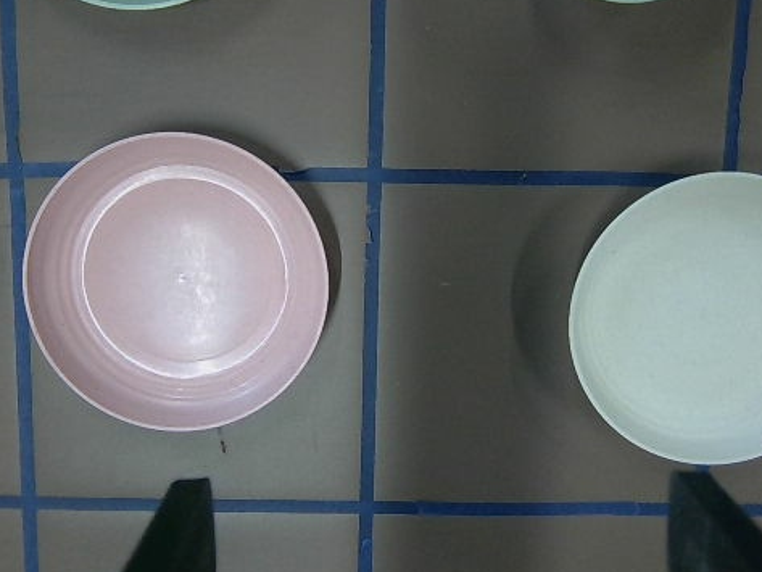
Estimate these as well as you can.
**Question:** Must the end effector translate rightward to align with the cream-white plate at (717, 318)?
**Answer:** Yep.

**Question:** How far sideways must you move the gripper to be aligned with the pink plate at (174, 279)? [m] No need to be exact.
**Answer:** left 0.15

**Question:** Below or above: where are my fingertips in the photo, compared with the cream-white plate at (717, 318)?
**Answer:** Below.

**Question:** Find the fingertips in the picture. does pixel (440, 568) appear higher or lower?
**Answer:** Lower.

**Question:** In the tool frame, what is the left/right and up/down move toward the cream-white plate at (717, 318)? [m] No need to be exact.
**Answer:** right 0.22; down 0.05

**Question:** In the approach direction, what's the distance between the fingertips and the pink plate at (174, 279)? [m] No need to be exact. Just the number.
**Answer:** 0.35

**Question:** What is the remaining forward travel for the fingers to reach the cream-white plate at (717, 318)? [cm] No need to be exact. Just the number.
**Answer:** 35

